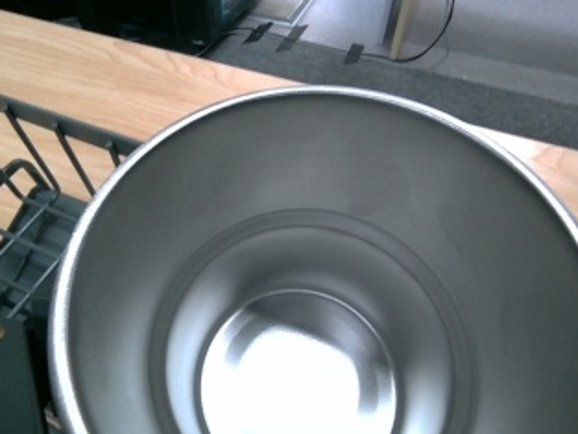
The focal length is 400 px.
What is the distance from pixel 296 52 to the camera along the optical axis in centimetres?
160.5

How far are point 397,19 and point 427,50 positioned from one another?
6.76 inches

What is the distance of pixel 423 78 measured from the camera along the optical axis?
1514 mm

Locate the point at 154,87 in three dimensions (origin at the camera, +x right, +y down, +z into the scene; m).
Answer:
(-0.113, -0.108, 0.330)

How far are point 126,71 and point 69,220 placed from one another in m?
0.198

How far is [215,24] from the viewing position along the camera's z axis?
4.464ft

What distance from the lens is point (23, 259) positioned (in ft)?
0.627

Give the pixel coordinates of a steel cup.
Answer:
(340, 272)

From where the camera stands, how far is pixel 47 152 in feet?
0.929

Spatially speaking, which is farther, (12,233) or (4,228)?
(4,228)

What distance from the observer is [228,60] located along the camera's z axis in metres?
1.561

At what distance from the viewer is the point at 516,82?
4.914ft

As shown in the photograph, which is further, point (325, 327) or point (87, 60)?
point (87, 60)

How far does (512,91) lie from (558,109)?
15.9 cm

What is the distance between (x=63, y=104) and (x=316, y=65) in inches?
53.89

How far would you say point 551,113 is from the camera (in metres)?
1.399

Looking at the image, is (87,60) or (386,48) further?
(386,48)

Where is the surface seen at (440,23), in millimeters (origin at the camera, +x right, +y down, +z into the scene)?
(643, -827, 1732)
